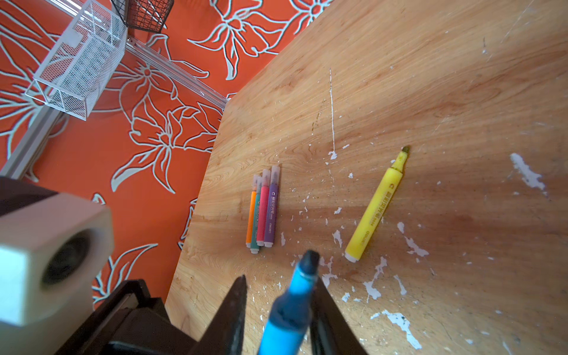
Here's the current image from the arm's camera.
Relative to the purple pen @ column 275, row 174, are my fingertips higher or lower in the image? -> The fingertips are lower in the image.
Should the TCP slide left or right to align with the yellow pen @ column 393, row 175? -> Right.
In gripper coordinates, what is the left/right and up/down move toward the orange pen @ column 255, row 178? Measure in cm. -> To line the gripper up with the orange pen @ column 255, row 178 in its own frame, it should move 4.1 centimetres to the left and 10.9 centimetres down.
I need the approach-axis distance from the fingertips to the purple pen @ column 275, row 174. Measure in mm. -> 264 millimetres.
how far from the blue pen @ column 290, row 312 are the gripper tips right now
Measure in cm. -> The fingertips are 2.5 centimetres from the blue pen @ column 290, row 312.
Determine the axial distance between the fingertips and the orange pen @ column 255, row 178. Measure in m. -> About 0.301 metres along the axis.
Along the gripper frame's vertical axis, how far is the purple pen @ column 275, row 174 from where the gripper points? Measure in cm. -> The TCP, moving up or down in the gripper frame to center on the purple pen @ column 275, row 174, needs to go 8.2 centimetres down.
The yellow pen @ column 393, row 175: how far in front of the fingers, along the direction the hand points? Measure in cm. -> Still 11.3 centimetres.
